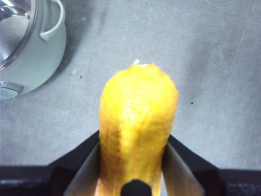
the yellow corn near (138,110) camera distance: 8.5 cm.
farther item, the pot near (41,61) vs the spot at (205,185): The pot near (41,61).
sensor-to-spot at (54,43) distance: 34.2 cm.
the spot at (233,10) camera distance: 42.0 cm.
